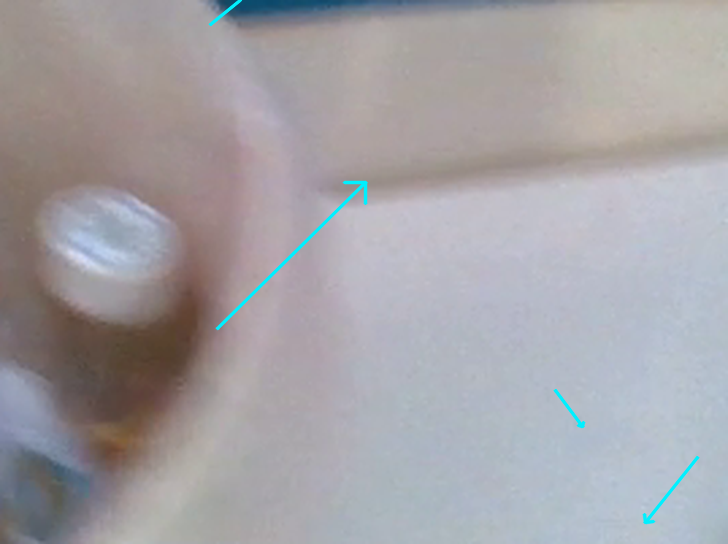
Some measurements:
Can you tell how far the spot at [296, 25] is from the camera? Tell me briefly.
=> The spot at [296, 25] sits 514 mm from the camera.
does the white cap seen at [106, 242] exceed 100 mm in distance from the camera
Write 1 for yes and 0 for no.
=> 1
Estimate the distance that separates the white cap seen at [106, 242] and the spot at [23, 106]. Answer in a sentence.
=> The vector from the white cap seen at [106, 242] to the spot at [23, 106] has a length of 63 mm.
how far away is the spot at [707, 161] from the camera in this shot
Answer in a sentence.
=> The camera sees the spot at [707, 161] at a depth of 650 mm.
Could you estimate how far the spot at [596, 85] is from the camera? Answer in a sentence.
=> By my estimate, the spot at [596, 85] is 593 mm from the camera.
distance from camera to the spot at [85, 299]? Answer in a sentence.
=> Looking through the camera, the spot at [85, 299] is about 275 mm away.
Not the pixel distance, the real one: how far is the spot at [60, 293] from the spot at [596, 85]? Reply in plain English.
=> Straight-line distance, the spot at [60, 293] to the spot at [596, 85]: 393 mm.
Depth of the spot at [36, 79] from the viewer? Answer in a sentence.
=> From the lens, the spot at [36, 79] is about 301 mm away.
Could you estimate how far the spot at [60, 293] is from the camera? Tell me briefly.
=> The camera depth at the spot at [60, 293] is 278 mm.
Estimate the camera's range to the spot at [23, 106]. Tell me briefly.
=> The spot at [23, 106] sits 311 mm from the camera.
